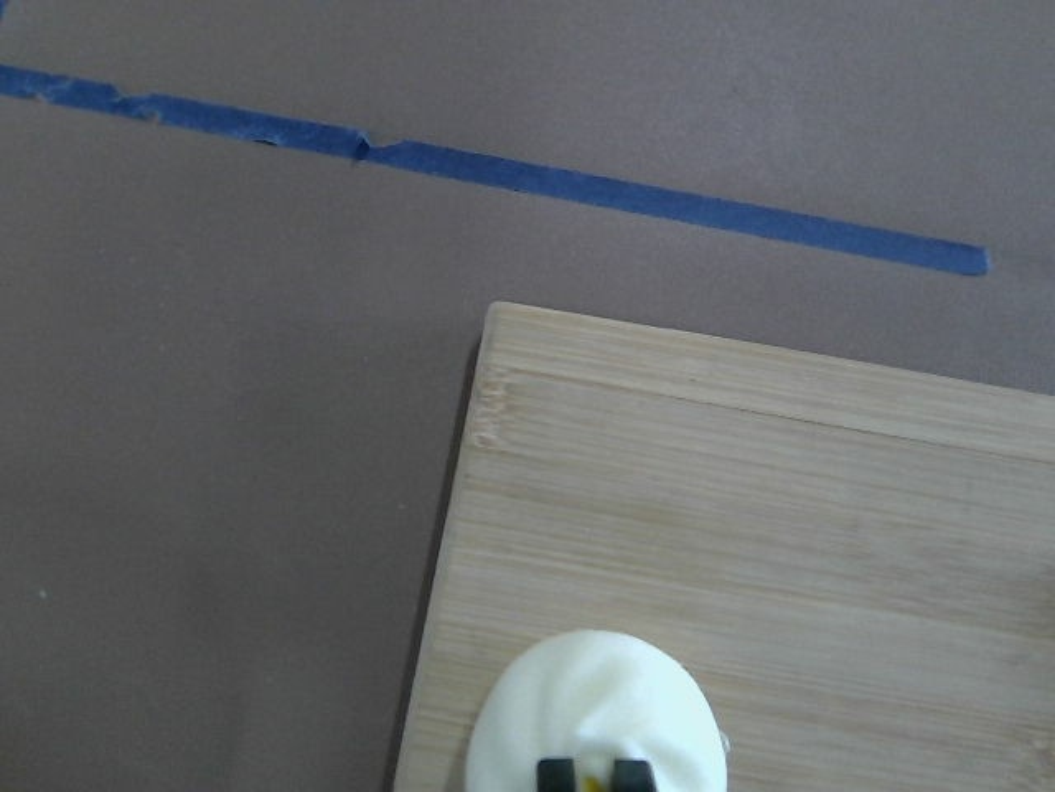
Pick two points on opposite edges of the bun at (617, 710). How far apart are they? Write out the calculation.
True span ≈ 5.4 cm
Opposite edges: (482, 710), (711, 710)
Span in pixels = 711 − 482 = 229 px
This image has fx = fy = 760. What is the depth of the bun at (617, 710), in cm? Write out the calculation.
Distance from the camera = focal length × true span / span in pixels = 760 × 5.4 / 229 = 17.9 cm
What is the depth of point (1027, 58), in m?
0.253
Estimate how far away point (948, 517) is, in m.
0.203
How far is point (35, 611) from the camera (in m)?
0.206
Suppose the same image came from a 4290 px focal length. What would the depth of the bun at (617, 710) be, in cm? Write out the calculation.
Distance from the camera = focal length × true span / span in pixels = 4290 × 5.4 / 229 = 101.2 cm
